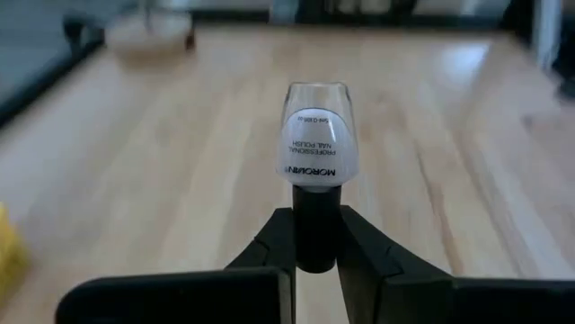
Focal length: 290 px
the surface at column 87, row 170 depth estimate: 30.4 centimetres.
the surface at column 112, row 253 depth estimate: 24.1 centimetres.
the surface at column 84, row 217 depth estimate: 26.5 centimetres.
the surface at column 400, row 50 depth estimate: 48.1 centimetres.
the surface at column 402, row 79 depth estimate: 42.1 centimetres.
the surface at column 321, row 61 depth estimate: 45.9 centimetres.
